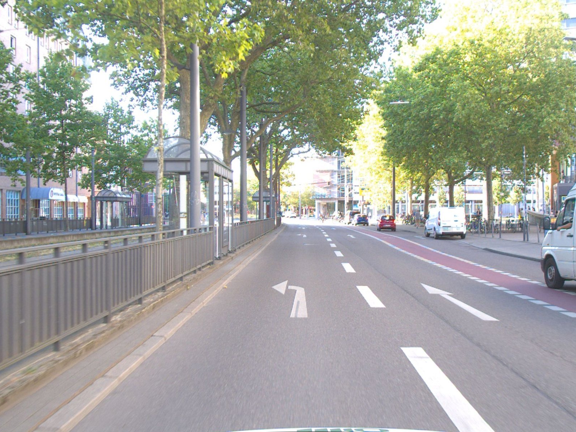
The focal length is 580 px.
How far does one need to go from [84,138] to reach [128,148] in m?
11.5

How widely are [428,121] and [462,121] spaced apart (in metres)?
7.48

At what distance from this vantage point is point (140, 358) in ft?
20.2

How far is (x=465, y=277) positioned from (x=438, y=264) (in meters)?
3.96

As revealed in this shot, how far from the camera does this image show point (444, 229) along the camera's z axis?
36878mm

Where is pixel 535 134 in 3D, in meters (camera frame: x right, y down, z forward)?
(17.14, -5.37, 39.63)

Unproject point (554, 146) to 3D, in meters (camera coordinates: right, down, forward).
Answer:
(20.38, -5.05, 43.70)

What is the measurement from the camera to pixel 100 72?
43.1ft

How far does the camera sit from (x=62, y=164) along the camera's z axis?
41.4 meters

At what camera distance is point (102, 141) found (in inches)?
2071

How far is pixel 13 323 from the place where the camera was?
4.56 meters

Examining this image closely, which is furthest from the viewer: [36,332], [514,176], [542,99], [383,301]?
[514,176]

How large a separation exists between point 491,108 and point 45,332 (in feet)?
152

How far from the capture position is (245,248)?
22524mm

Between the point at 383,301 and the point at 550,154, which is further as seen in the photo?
the point at 550,154

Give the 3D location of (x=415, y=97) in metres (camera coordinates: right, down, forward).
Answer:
(9.18, -8.10, 41.23)

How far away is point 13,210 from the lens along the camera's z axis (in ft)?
199

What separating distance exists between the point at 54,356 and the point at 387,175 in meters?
75.6

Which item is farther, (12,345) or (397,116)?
(397,116)

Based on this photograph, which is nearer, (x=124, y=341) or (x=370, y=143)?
(x=124, y=341)

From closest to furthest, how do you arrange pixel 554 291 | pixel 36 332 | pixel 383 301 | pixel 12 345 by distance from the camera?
pixel 12 345
pixel 36 332
pixel 383 301
pixel 554 291

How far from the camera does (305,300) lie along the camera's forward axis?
34.9ft

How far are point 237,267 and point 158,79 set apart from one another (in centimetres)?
542
